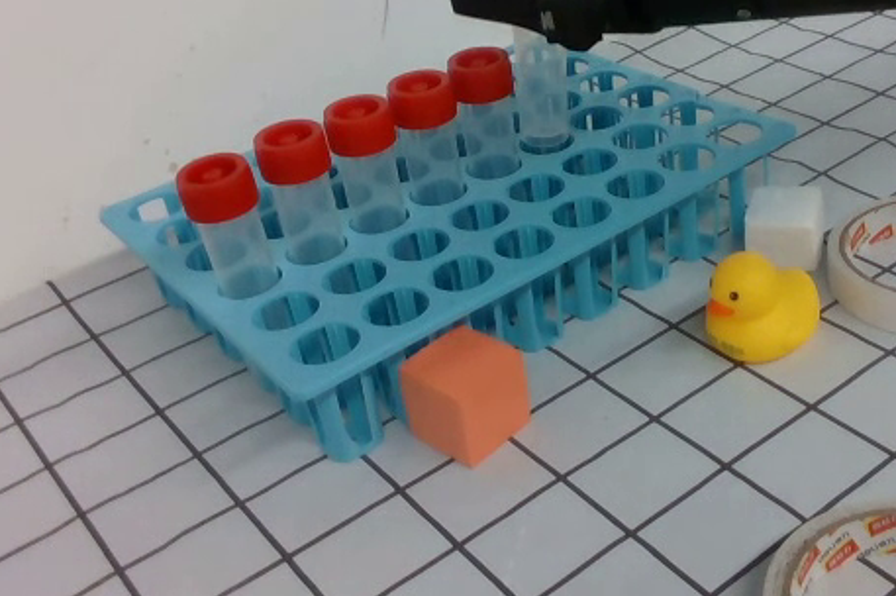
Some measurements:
**To widen the gap between the red cap at (214, 185) and the test tube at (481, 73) by moving only the red cap at (214, 185), should it be shoved right or left in the image?**
left

**If the arm carries something sideways from the red cap at (214, 185) to the test tube, which direction does it move across the picture, right or left?**
right

